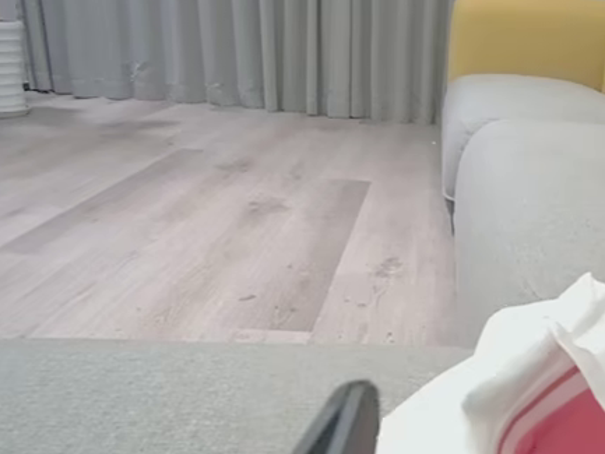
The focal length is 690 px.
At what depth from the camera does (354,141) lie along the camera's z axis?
9.932ft

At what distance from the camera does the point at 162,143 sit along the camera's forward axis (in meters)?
2.835

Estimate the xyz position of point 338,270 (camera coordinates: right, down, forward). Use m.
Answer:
(0.081, 0.096, 1.580)

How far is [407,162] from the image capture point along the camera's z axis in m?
2.694

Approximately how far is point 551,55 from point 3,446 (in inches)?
103.43

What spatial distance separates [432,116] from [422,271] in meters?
2.184

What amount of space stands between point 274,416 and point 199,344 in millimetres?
127

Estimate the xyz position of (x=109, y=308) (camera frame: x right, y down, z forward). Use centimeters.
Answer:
(-34.0, 15.5, 139.2)

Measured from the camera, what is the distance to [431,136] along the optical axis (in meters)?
3.231

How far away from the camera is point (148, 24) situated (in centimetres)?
375.4

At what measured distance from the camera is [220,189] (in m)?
2.232

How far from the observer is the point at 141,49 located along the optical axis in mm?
3787

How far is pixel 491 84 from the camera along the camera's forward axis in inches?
89.46

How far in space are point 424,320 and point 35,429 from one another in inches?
40.25

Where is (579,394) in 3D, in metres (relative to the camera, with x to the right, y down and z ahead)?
(0.098, 0.059, 0.229)

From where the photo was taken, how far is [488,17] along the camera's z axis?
266.4cm
